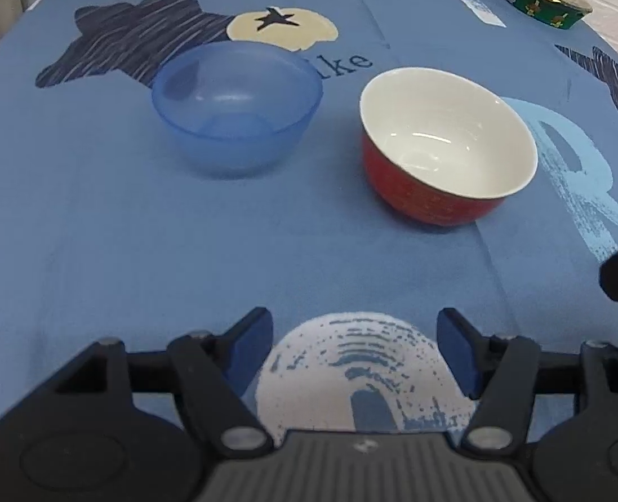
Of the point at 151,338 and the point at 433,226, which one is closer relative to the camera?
the point at 151,338

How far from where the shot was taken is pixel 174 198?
0.768ft

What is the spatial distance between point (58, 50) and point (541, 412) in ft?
1.511

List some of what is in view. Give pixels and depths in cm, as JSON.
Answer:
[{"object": "red bowl", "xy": [447, 147], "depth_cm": 26.4}, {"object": "blue tablecloth", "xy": [75, 245], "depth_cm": 20.9}, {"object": "translucent blue bowl", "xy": [238, 107], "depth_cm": 28.1}]

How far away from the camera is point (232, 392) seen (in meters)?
0.080

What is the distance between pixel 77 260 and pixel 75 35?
26.1cm

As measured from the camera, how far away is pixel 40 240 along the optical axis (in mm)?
207

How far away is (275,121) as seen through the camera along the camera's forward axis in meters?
0.273

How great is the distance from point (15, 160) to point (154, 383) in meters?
0.235

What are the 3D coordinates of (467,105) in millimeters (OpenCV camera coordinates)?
(102, -95, 249)

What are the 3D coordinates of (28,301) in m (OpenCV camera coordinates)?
(-0.151, 0.030, 0.187)

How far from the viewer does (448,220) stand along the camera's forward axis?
21.8 centimetres

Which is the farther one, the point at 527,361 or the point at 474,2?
the point at 474,2

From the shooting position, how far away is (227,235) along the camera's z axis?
225 millimetres

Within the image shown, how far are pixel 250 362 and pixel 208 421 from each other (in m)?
0.057

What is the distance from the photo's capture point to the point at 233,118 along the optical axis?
0.276 meters

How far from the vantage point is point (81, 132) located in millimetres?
254

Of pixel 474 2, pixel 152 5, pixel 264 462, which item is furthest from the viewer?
pixel 474 2
